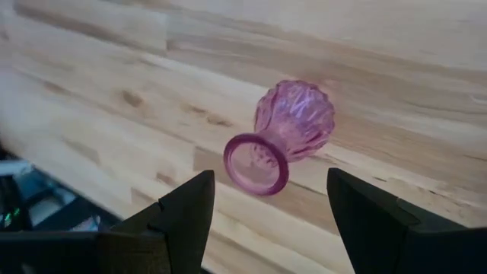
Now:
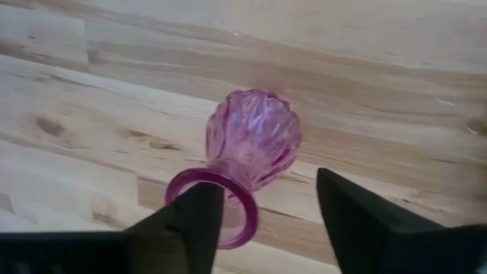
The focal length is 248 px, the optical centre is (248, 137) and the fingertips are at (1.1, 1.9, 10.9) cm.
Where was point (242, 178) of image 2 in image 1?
[281, 147]
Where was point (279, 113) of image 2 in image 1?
[318, 103]
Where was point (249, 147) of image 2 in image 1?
[288, 126]
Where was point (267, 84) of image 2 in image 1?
[310, 75]
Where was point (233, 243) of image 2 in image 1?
[266, 192]
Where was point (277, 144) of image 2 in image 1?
[312, 127]
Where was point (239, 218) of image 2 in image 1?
[272, 176]
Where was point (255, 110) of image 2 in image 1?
[298, 98]
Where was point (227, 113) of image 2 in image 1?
[275, 97]
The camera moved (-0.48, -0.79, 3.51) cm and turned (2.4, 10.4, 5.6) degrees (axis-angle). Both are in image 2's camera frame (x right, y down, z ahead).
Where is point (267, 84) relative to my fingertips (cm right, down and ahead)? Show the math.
Same point in image 1: (310, 75)
Lens distortion: small
Without the rotation = (310, 75) rotated by (-2.4, -10.4, -5.6) degrees = (258, 84)
Disparity in x = 258 - 267 = -9 px, too small to triangulate
Estimated depth ≈ 18.2 cm
Right of the camera = (x - centre x) · depth / focal length = (267 - 248) · 18.2 / 248 = 1.4 cm
Down from the camera = (y - centre y) · depth / focal length = (84 - 137) · 18.2 / 248 = -3.9 cm
Offset = (right, down, depth) - fingertips = (1.4, -3.9, 18.2) - (1.1, 1.9, 10.9) = (0.3, -5.8, 7.3) cm
Between the fingers? no
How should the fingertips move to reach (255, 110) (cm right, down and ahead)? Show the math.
Same point in image 1: (298, 98)
Lens distortion: small
Without the rotation = (298, 98) rotated by (-2.4, -10.4, -5.6) degrees = (249, 107)
Disparity in x = 249 - 255 = -6 px, too small to triangulate
Estimated depth ≈ 13.5 cm
Right of the camera = (x - centre x) · depth / focal length = (255 - 248) · 13.5 / 248 = 0.4 cm
Down from the camera = (y - centre y) · depth / focal length = (110 - 137) · 13.5 / 248 = -1.5 cm
Offset = (right, down, depth) - fingertips = (0.4, -1.5, 13.5) - (1.1, 1.9, 10.9) = (-0.7, -3.4, 2.6) cm
Between the fingers? no
